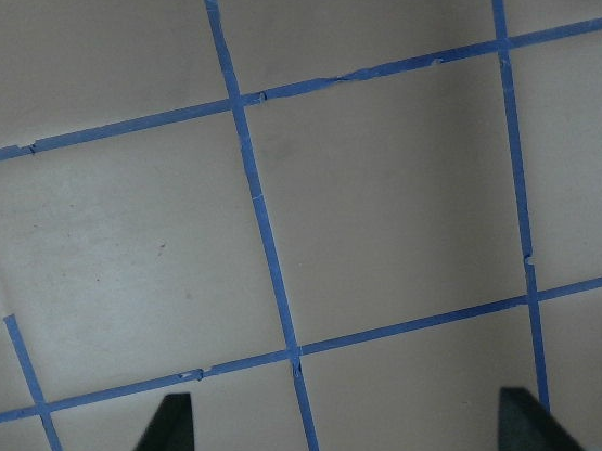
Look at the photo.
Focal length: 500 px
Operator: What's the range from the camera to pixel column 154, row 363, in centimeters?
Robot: Around 48.7 cm.
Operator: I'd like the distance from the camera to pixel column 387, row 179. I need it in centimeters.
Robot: Depth: 46.0 cm.
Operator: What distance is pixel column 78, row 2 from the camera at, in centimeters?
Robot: The depth is 41.4 cm.
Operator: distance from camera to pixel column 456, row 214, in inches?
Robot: Roughly 18.5 in from the viewpoint.
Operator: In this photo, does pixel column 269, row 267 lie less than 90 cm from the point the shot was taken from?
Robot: Yes
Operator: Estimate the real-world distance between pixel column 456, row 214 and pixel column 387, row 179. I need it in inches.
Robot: Straight line: 2.9 in.
